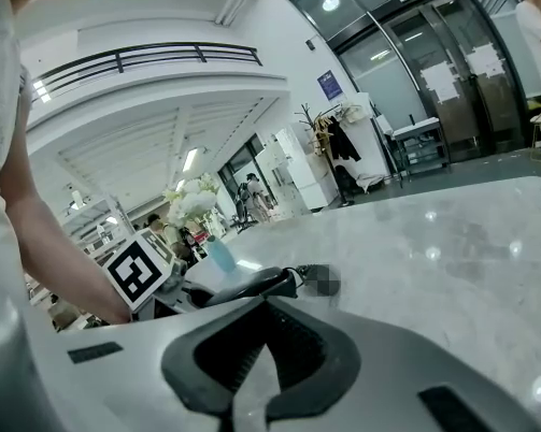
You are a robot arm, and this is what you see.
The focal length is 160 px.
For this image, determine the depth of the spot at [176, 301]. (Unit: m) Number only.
0.17
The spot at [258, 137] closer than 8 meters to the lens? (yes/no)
Yes.
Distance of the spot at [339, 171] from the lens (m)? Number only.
2.51
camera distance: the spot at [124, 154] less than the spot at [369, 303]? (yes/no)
No.
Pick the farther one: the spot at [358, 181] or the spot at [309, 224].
spot at [358, 181]
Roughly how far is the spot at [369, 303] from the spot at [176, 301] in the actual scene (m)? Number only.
0.25
